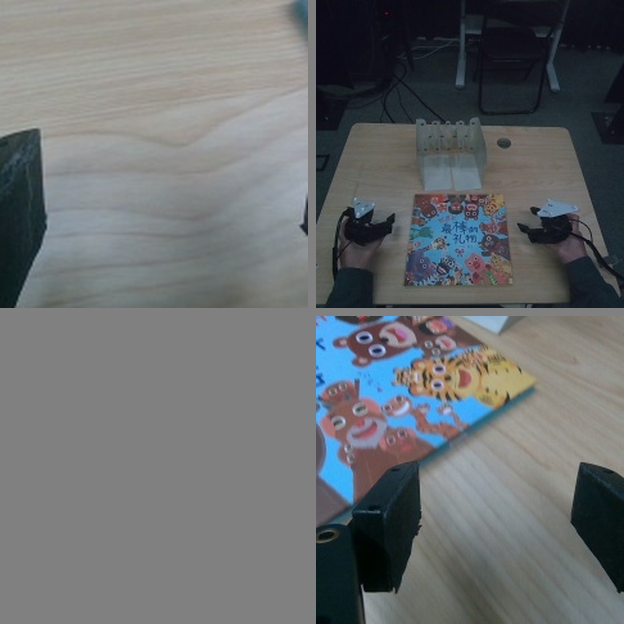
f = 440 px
The camera is separated from the spot at (92, 15) by 16.9 centimetres.
The real-world distance between the spot at (139, 282) and the spot at (225, 54) is approximately 8.9 centimetres.
The camera sees the spot at (39, 84) at a depth of 15.0 centimetres.
Comparing the spot at (225, 54) and the spot at (139, 282), the smaller distance from the camera belongs to the spot at (139, 282).
The actual distance between the spot at (39, 84) and the spot at (92, 15) is close to 3.9 centimetres.
From the lens, the spot at (84, 278) is about 11.8 centimetres away.
